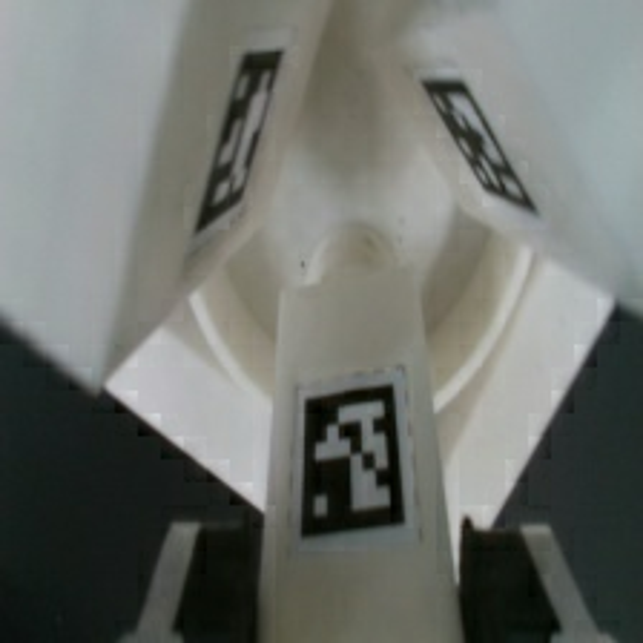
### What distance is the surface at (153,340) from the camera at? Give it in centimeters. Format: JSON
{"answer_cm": 13.1}

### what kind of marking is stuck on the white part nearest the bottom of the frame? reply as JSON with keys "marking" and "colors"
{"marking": "square fiducial-style tag", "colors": ["black", "white"]}

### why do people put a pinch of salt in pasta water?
It seasons the pasta as it cooks.

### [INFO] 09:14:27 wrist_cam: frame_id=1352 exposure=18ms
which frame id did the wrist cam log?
The wrist cam logged frame id 1352.

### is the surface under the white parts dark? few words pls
Yes, it's dark.

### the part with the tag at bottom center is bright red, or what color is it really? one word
White

